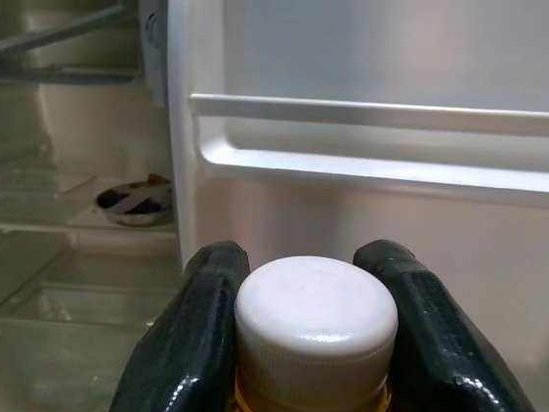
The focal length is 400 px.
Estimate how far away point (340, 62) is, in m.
0.28
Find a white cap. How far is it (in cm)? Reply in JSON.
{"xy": [317, 318], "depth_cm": 6.4}
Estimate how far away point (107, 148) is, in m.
0.81
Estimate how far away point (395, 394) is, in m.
0.07
